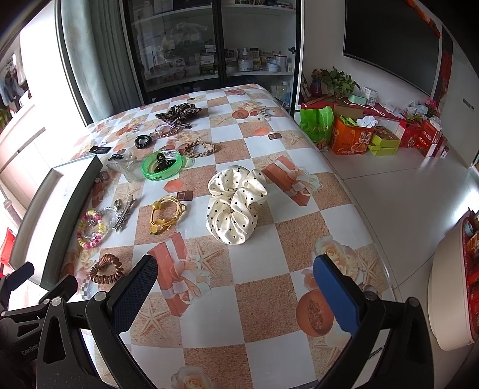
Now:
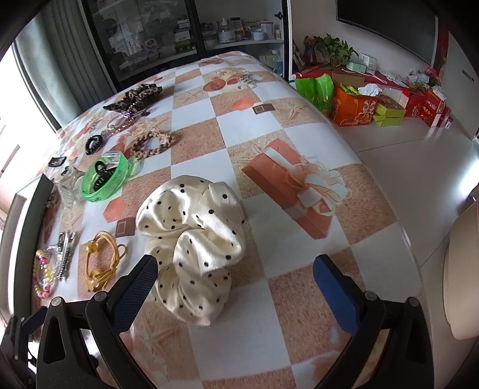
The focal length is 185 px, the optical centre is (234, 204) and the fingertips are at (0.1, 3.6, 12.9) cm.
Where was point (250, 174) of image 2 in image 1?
[265, 173]
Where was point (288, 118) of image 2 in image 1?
[290, 144]
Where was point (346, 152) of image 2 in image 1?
[323, 165]
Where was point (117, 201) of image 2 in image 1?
[175, 181]
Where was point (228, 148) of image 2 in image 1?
[252, 158]
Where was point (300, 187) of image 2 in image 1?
[293, 181]
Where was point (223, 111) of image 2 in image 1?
[248, 135]
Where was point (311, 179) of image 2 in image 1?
[299, 178]
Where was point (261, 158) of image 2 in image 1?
[272, 165]
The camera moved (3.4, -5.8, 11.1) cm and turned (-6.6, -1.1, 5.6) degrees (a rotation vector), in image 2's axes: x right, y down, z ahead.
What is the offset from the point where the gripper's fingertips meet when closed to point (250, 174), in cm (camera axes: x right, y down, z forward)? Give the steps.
Match in image 1: (265, 173)
Lens distortion: small
Corrected for the turn = (265, 173) rotated by (6.6, 1.1, -5.6) degrees = (265, 147)
Parallax in y = 147 − 174 = -27 px
Pixels from centre = 147 − 204 = -57 px
Depth = (focal length × move down − pixels from centre × move ahead) / parallax = (185 × (-5.8) − (-57) × 11.1) / (-27) = (-1073 − (-632.7)) / (-27) = -440.3 / (-27) = 16.3 cm
Right of the camera = (x − centre x) × depth / focal length = (250 − 234) × 16.3 / 185 = 1.4 cm
Down from the camera = (y − centre y) × depth / focal length = (174 − 204) × 16.3 / 185 = -2.6 cm
Offset = (right, down, depth) − fingertips = (1.4, -2.6, 16.3) − (0.1, 3.6, 12.9) = (1.3, -6.2, 3.4) cm
Would closing now pinch that exact spot? no
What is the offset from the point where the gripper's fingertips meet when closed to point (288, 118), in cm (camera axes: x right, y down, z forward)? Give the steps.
Match in image 1: (290, 144)
Lens distortion: too large to triangulate
Depth ≈ 18.9 cm
Right of the camera ≈ 6.2 cm
Down from the camera ≈ -9.9 cm
Offset = (right, down, depth) − fingertips = (6.2, -9.9, 18.9) − (0.1, 3.6, 12.9) = (6.1, -13.5, 6.0) cm
Would closing now pinch that exact spot? no
